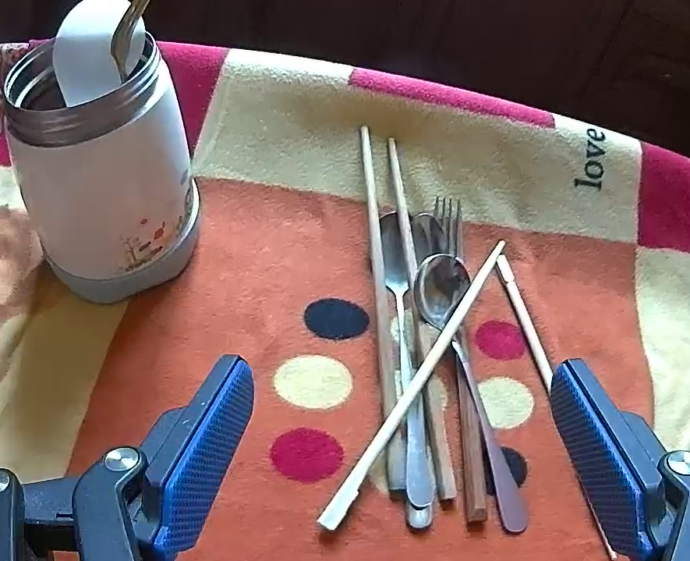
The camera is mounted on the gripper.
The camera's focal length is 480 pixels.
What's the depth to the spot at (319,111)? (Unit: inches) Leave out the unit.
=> 12.9
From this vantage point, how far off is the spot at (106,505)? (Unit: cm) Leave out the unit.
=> 6.8
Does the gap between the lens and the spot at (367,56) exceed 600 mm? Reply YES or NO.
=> YES
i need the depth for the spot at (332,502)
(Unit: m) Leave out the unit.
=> 0.212
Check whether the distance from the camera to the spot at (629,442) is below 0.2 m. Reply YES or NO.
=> YES
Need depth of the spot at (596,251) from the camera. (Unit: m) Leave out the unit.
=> 0.325
